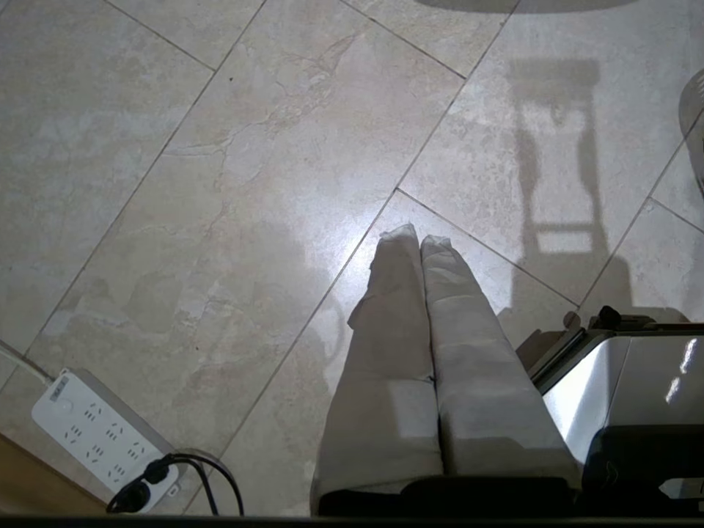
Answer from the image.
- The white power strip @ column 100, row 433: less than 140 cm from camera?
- yes
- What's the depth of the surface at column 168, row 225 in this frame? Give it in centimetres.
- roughly 73.4 cm
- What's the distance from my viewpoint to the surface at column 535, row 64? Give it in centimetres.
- roughly 72.9 cm
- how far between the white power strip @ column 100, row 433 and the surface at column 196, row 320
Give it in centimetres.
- roughly 20.7 cm
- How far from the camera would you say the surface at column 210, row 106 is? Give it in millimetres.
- roughly 742 mm
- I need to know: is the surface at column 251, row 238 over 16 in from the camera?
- yes
